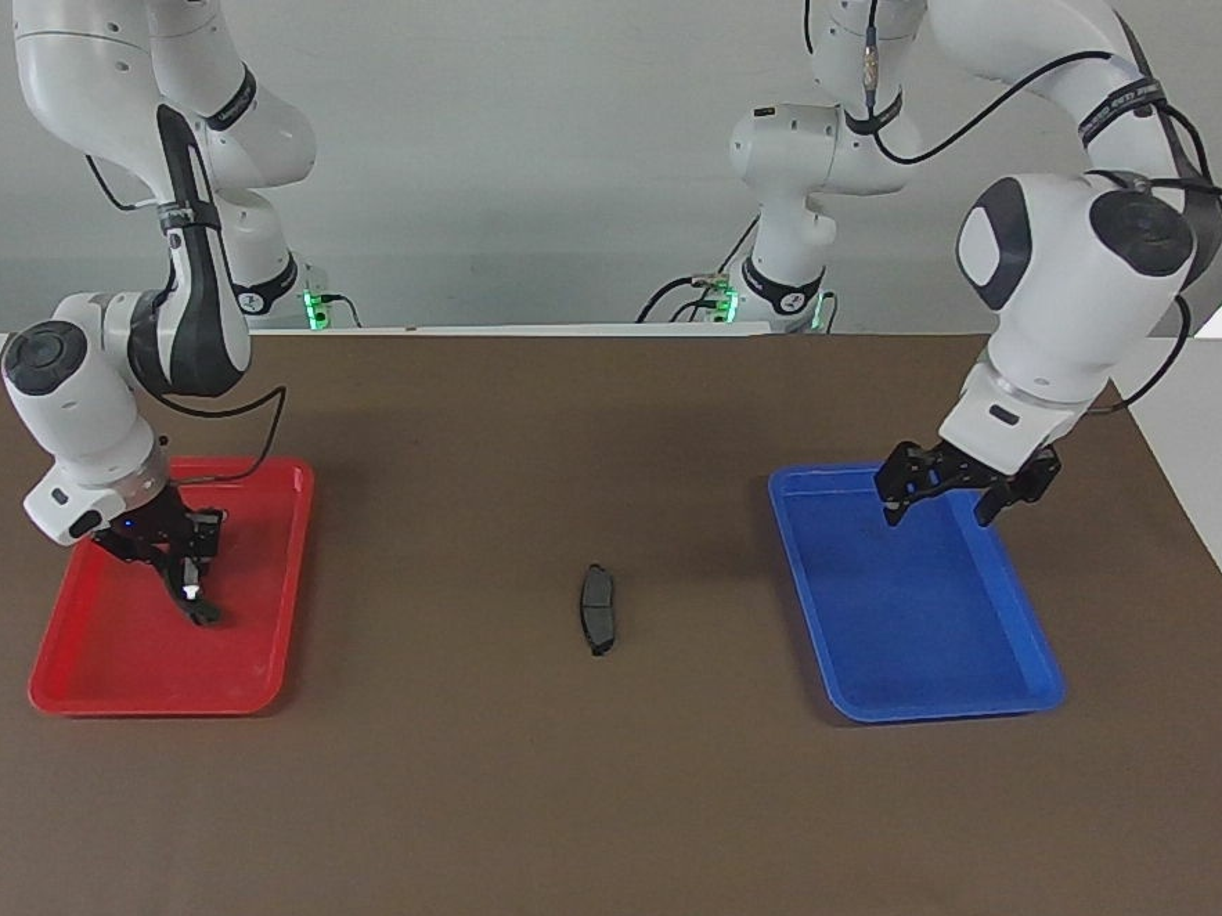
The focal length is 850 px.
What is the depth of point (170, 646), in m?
0.945
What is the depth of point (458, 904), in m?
0.801
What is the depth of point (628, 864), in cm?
82.4
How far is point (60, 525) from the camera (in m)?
0.778
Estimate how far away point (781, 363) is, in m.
1.213
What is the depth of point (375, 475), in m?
1.092
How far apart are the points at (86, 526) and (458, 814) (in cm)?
45.3
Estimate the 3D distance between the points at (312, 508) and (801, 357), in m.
0.715
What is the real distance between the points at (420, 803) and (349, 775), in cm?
7.9
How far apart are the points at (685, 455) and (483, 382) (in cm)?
29.7
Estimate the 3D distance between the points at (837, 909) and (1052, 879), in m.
0.219
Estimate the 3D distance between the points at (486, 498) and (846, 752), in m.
0.503
